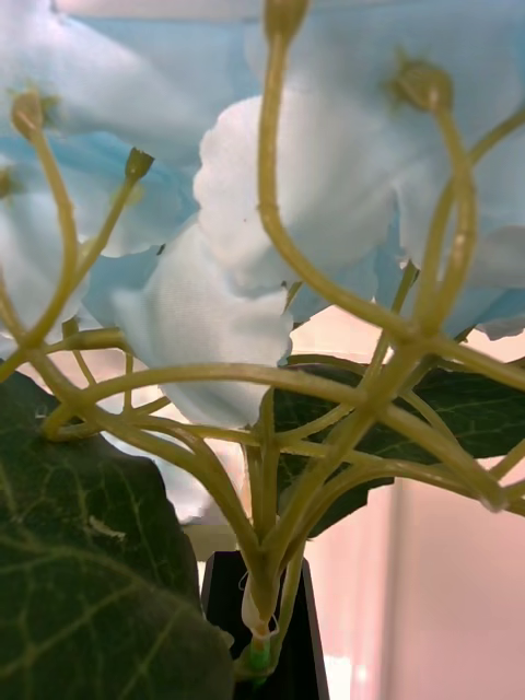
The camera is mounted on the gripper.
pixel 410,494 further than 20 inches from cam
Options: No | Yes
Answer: No
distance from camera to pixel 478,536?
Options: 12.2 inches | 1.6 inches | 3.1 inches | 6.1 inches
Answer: 12.2 inches
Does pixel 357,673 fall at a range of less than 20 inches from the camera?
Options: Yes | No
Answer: Yes
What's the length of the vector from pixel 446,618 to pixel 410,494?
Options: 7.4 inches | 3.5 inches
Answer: 3.5 inches
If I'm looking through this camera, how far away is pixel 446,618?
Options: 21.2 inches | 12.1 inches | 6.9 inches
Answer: 12.1 inches
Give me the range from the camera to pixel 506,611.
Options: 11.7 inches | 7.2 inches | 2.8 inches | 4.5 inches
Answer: 11.7 inches
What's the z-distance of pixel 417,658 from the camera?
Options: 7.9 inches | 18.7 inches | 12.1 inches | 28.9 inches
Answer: 12.1 inches
